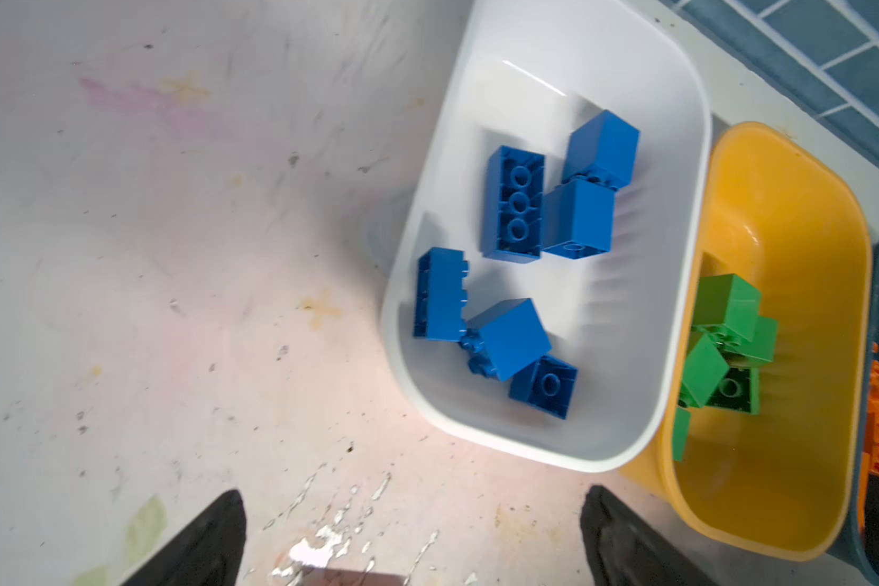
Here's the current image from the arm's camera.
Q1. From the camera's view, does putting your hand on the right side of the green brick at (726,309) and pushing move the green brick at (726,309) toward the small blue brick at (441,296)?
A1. yes

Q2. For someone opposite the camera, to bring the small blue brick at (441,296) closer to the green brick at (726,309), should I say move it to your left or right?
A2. left

